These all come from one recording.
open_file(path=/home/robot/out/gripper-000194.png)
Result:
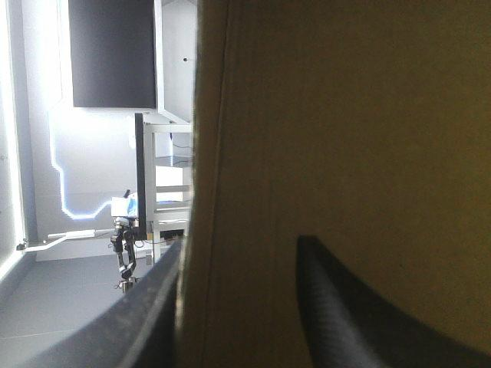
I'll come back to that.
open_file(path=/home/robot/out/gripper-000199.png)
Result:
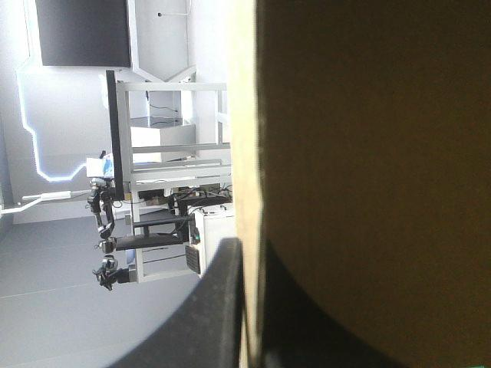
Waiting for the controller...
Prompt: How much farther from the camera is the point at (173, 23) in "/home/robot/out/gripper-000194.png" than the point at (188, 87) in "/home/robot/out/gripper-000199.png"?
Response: 2.28 meters.

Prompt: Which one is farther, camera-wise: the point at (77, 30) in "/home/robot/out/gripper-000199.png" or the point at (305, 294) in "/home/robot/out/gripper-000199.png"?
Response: The point at (77, 30) in "/home/robot/out/gripper-000199.png".

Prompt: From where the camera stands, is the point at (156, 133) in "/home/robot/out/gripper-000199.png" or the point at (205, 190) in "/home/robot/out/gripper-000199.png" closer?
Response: The point at (205, 190) in "/home/robot/out/gripper-000199.png".

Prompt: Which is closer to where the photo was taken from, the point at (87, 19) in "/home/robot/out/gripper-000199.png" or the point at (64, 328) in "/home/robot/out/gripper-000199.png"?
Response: The point at (64, 328) in "/home/robot/out/gripper-000199.png".

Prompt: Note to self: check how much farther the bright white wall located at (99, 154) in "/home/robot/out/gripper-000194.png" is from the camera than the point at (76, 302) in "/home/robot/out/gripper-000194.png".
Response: About 0.88 meters.

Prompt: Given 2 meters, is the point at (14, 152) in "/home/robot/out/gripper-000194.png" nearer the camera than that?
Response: No.

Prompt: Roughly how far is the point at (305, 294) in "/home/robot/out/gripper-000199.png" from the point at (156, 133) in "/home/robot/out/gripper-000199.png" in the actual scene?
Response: About 3.79 meters.

